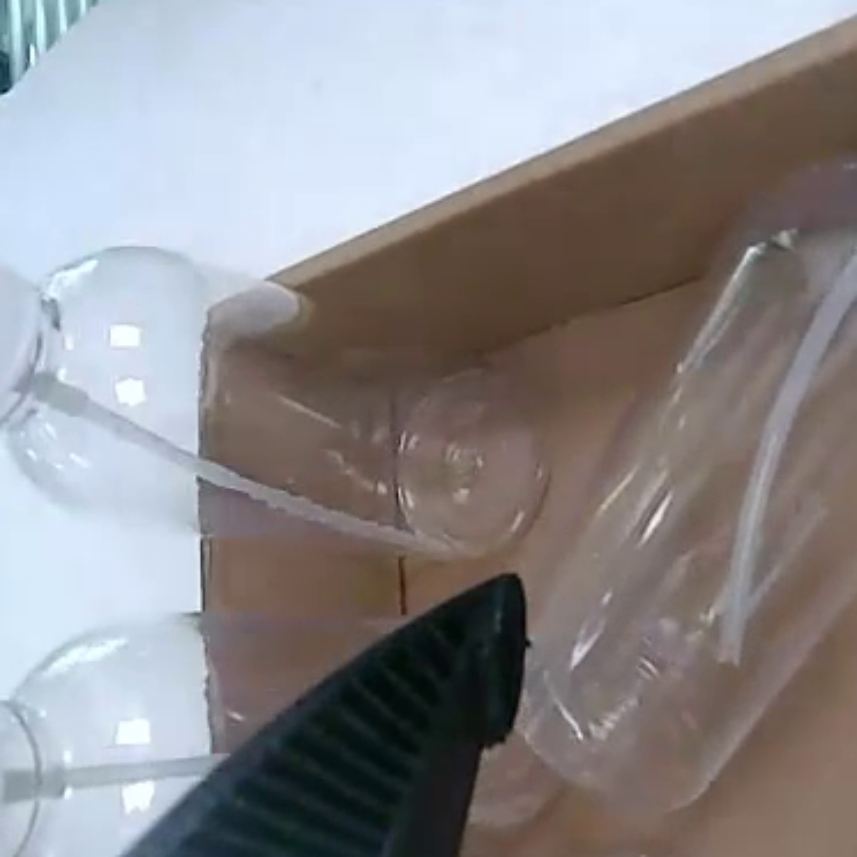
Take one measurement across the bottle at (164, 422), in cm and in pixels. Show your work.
Actual size ≈ 3.9 cm
Endpoints: (144, 518), (199, 266)
Apparent size = √((199 - 144)² + (518 - 266)²) = 258 px
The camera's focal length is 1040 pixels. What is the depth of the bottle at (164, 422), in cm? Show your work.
Distance = focal length · actual size / apparent size = 1040 · 3.9 / 258 = 15.7 cm
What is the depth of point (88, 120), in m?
0.343
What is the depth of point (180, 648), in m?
0.141
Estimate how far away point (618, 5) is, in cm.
23.3
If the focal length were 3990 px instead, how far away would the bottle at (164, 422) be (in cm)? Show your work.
Distance = focal length · actual size / apparent size = 3990 · 3.9 / 258 = 60.3 cm
